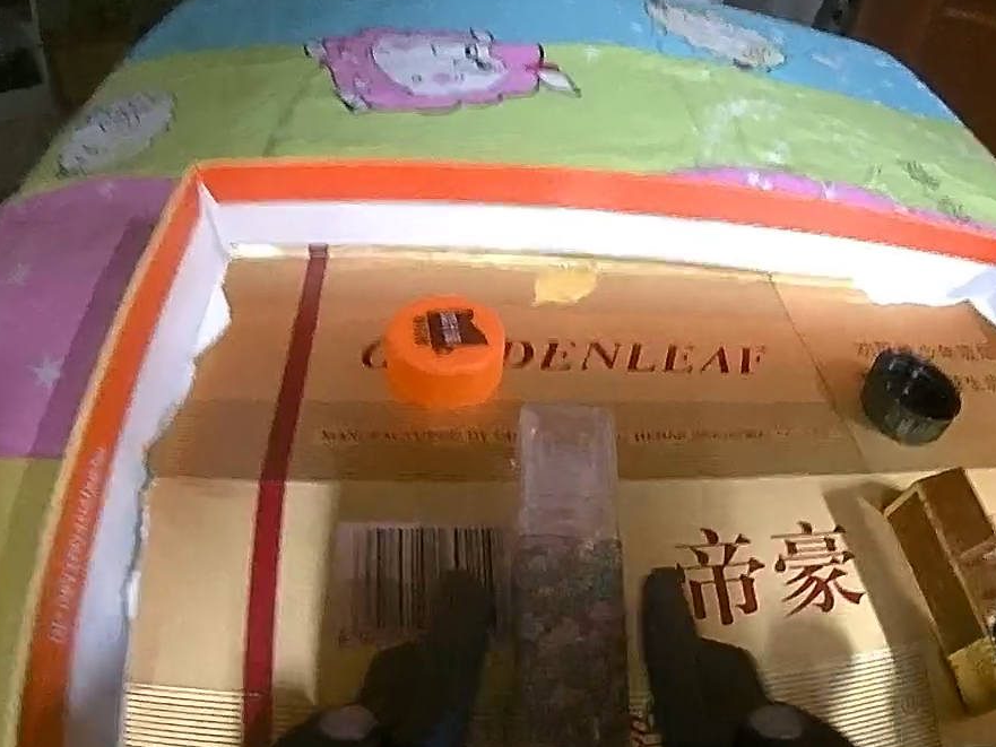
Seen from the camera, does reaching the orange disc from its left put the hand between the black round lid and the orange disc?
No.
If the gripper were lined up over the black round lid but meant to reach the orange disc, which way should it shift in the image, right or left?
Left.
